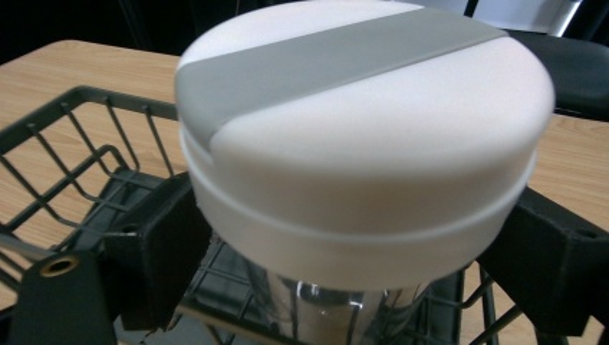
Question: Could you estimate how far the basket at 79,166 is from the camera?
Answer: I'd say 189 mm.

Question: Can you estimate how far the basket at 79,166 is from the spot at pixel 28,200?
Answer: Looks like 106 mm.

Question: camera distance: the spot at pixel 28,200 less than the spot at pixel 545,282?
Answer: No.

